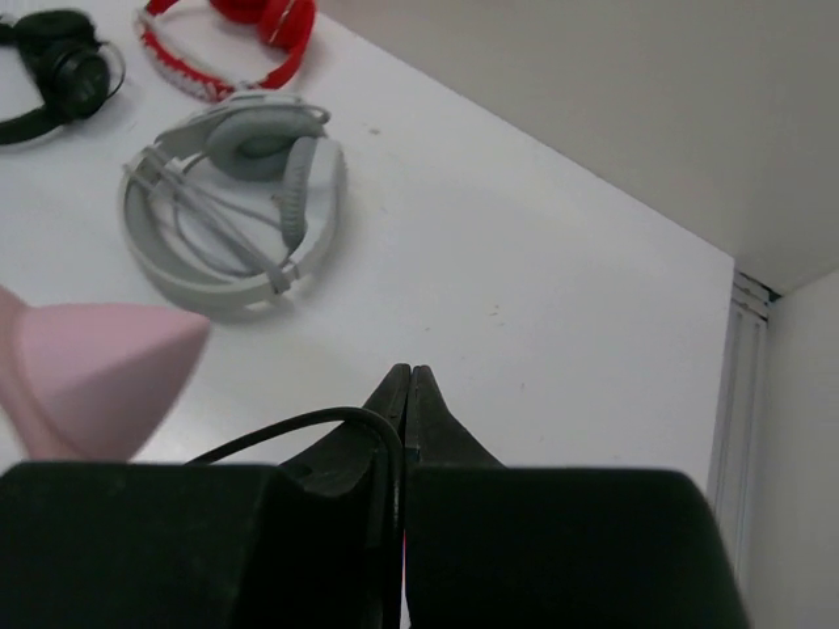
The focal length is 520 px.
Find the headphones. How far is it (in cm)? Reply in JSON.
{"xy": [257, 136], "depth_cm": 48.7}
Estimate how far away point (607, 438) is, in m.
0.546
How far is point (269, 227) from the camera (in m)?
0.533
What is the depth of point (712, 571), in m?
0.030
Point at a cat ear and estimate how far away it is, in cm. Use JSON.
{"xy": [102, 370], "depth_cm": 13.4}
